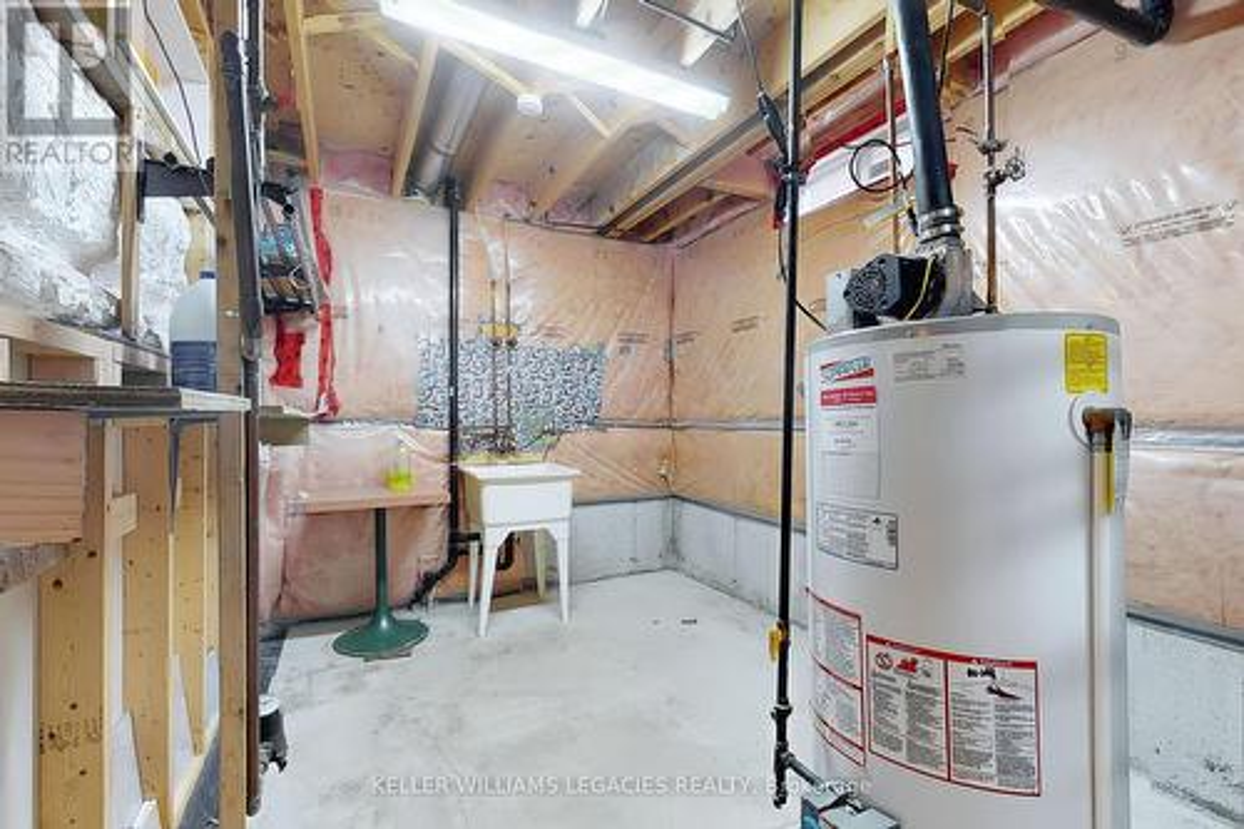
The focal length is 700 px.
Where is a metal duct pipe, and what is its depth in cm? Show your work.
Position in the image: (449, 128)
Edges: (424, 192), (471, 70)
Size in pixels = √((471 - 424)² + (192 - 70)²) = 131 px
Actual size ≈ 56.3 cm
Distance from the camera = focal length × actual size / size in pixels = 700 × 56.3 / 131 = 300.8 cm
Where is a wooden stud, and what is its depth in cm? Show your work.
Position in the image: (153, 613)
Edges: (148, 429), (162, 822)
Size in pixels = √((162 - 148)² + (822 - 429)²) = 393 px
Actual size ≈ 98.1 cm
Distance from the camera = focal length × actual size / size in pixels = 700 × 98.1 / 393 = 174.7 cm
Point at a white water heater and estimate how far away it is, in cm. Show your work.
Position in the image: (971, 573)
Edges: (951, 319), (986, 822)
Size in pixels = √((986 - 951)² + (822 - 319)²) = 504 px
Actual size ≈ 96.7 cm
Distance from the camera = focal length × actual size / size in pixels = 700 × 96.7 / 504 = 134.3 cm
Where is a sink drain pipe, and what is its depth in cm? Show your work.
Position in the image: (451, 397)
Edges: (421, 601), (456, 182)
Size in pixels = √((456 - 421)² + (601 - 182)²) = 420 px
Actual size ≈ 221.1 cm
Distance from the camera = focal length × actual size / size in pixels = 700 × 221.1 / 420 = 368.5 cm
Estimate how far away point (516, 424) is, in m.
3.929
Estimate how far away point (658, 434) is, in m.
4.436
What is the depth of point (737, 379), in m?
3.872
